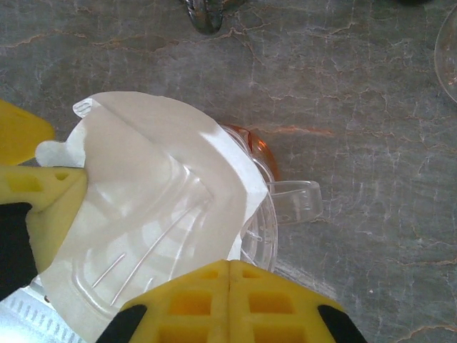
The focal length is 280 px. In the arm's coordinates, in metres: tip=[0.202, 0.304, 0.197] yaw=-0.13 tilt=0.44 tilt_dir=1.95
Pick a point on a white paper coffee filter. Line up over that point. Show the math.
White paper coffee filter: at (143, 186)
Spot straight below the gripper: (273, 192)
Gap right in the image ≈ -0.051 m
Gap up in the image ≈ 0.025 m
Image right, in the arm's axes = (cos(yaw), sin(yaw)) = (cos(-0.13), sin(-0.13)) = (0.992, -0.130)
Image up, in the arm's axes = (-sin(yaw), cos(yaw)) = (0.130, 0.992)
Move = gap right · image right + gap up · image up = -0.051 · (0.992, -0.130) + 0.025 · (0.130, 0.992) = (-0.047, 0.031) m
New position = tip + move = (0.202, 0.304) + (-0.047, 0.031) = (0.155, 0.335) m
Distance to move = √((-0.047)² + 0.031²) = 0.056 m
Lined up before the move (within 0.02 m)? 0.056 ≥ 0.02, so no
